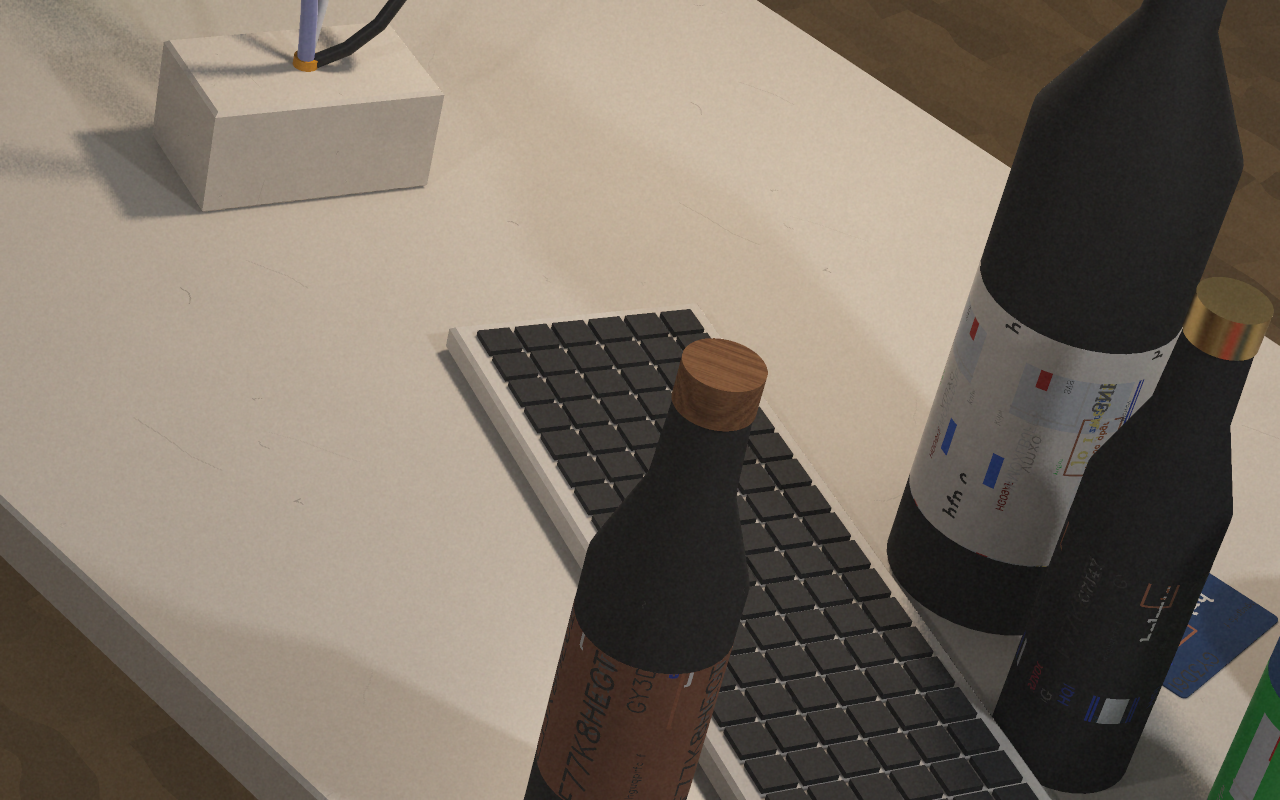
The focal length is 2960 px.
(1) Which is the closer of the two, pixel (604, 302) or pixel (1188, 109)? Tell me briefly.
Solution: Closer: pixel (1188, 109)
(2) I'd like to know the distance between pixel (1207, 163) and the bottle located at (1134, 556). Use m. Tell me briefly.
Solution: It's about 0.16 m.
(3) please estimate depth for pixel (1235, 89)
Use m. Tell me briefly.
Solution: Looks like 3.48 m.
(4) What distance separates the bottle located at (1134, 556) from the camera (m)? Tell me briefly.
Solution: I'd estimate 1.15 m.
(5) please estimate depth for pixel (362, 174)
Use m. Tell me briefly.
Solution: Maybe 1.46 m.
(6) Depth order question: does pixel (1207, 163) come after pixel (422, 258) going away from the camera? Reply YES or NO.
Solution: NO
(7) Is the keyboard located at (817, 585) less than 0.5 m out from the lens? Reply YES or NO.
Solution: NO
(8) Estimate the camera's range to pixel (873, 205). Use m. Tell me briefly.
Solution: Maybe 1.55 m.
